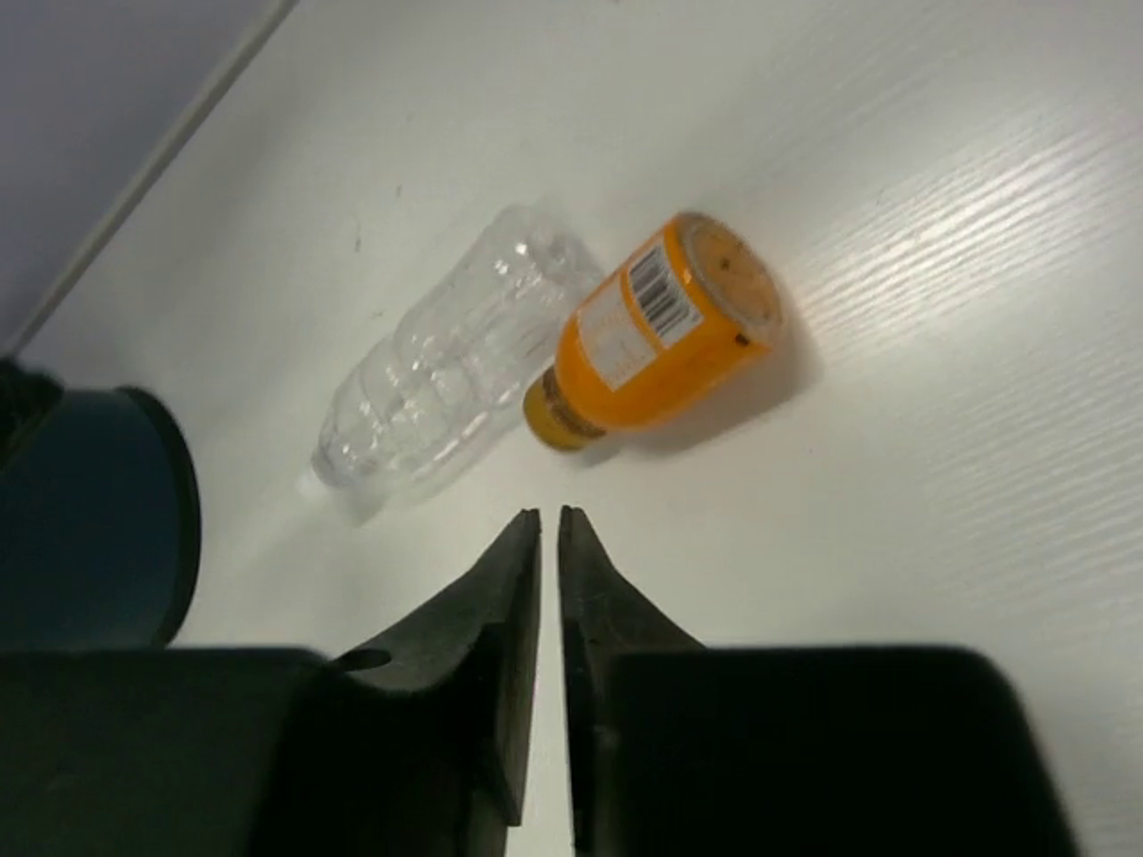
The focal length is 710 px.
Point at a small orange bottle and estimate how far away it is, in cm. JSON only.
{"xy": [688, 311], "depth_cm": 25.1}
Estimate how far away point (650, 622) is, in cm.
8.8
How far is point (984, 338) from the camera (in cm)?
26.5
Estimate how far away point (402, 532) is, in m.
0.418
